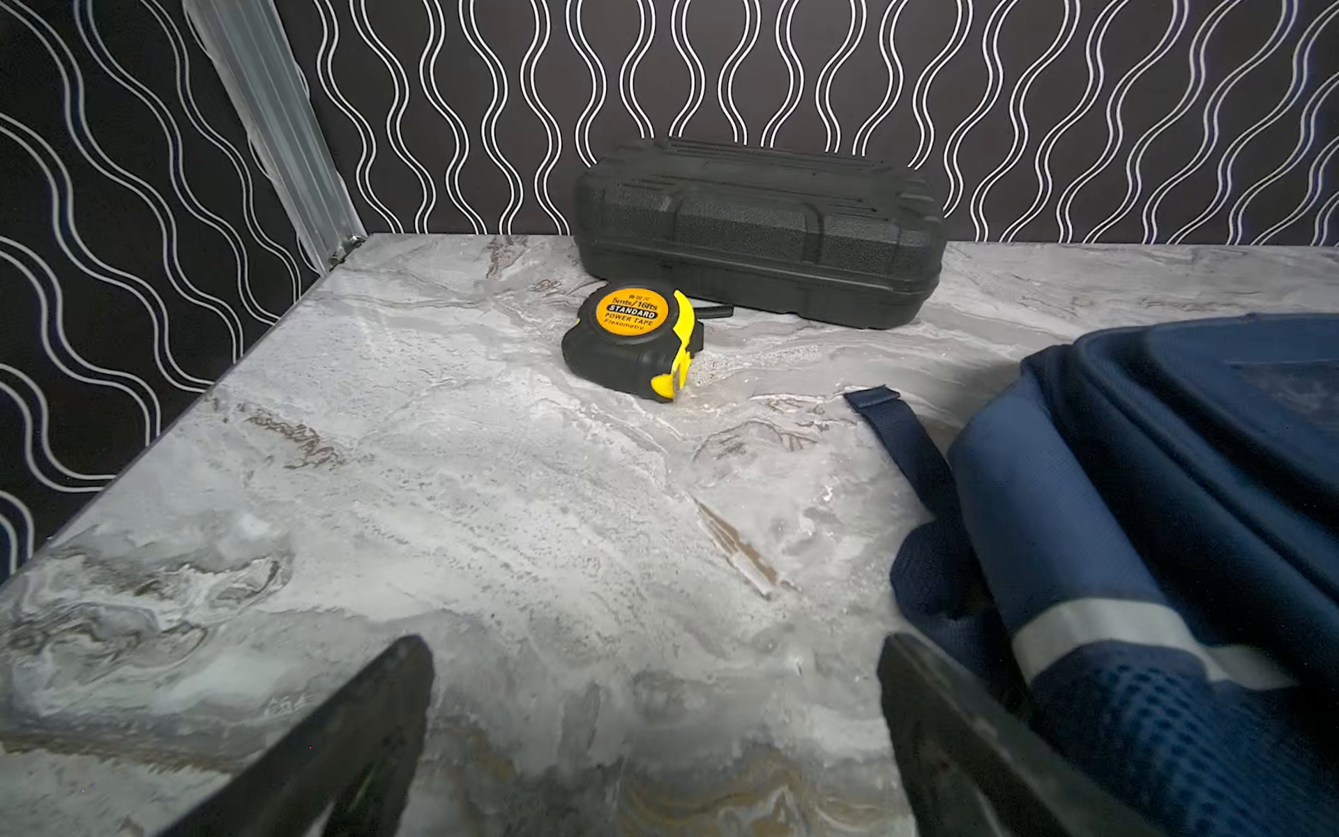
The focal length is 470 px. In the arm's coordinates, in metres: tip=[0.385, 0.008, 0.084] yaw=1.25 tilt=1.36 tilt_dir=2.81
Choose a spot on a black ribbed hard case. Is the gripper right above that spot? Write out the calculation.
Black ribbed hard case: at (762, 224)
Where the gripper would land: (655, 785)
Gap right in the picture ≈ 0.064 m
Gap up in the picture ≈ 0.254 m
Picture right, in the arm's axes = (cos(yaw), sin(yaw)) = (cos(1.25), sin(1.25)) = (0.315, 0.949)
Picture up, in the arm's axes = (-sin(yaw), cos(yaw)) = (-0.949, 0.315)
Move = gap right * picture right + gap up * picture up = 0.064 * (0.315, 0.949) + 0.254 * (-0.949, 0.315) = (-0.221, 0.141) m
Goal = tip + move = (0.385, 0.008) + (-0.221, 0.141) = (0.164, 0.149) m
Length of the move = sqrt((-0.221)^2 + 0.141^2) = 0.262 m
Lined up (within 0.02 m)? 0.262 >= 0.02, so no
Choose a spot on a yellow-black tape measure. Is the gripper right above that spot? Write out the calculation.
Yellow-black tape measure: at (632, 340)
Where the gripper would land: (655, 785)
Gap right in the picture ≈ -0.015 m
Gap up in the picture ≈ 0.174 m
Picture right, in the arm's axes = (cos(yaw), sin(yaw)) = (cos(1.25), sin(1.25)) = (0.315, 0.949)
Picture up, in the arm's axes = (-sin(yaw), cos(yaw)) = (-0.949, 0.315)
Move = gap right * picture right + gap up * picture up = -0.015 * (0.315, 0.949) + 0.174 * (-0.949, 0.315) = (-0.170, 0.041) m
Goal = tip + move = (0.385, 0.008) + (-0.170, 0.041) = (0.215, 0.049) m
Length of the move = sqrt((-0.170)^2 + 0.041^2) = 0.175 m
Lined up (within 0.02 m)? 0.175 >= 0.02, so no
